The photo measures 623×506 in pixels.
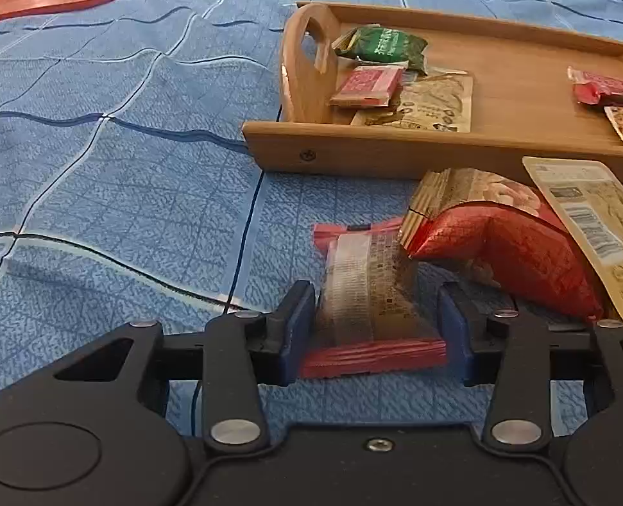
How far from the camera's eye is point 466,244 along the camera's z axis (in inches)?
6.11

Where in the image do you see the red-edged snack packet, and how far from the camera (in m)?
(366,286), 0.153 m

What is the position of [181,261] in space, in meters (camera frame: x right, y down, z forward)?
(-0.051, 0.004, 0.183)

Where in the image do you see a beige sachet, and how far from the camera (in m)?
(434,104), 0.267 m

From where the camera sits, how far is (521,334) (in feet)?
0.30

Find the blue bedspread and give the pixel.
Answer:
(61,171)

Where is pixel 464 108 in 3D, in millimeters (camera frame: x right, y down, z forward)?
(91, -86, 269)

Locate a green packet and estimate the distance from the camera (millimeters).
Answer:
[385, 46], 315 millimeters

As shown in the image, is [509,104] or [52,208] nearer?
[52,208]

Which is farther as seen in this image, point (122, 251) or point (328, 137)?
point (328, 137)

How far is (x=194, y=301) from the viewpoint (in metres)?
0.17

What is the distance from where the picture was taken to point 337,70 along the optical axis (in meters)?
0.31

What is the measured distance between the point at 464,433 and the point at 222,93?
10.56 inches

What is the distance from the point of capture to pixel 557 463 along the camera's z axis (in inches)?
2.14

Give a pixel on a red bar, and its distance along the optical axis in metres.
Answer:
[607,91], 0.280 metres

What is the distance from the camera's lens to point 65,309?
6.29 inches

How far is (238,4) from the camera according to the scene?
17.69 inches

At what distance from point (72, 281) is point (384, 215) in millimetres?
134

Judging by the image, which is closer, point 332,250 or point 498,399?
point 498,399

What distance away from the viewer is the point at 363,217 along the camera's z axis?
0.21 metres

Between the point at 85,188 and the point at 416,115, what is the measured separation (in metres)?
0.18

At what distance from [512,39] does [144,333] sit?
42.9 cm

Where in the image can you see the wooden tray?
(511, 158)
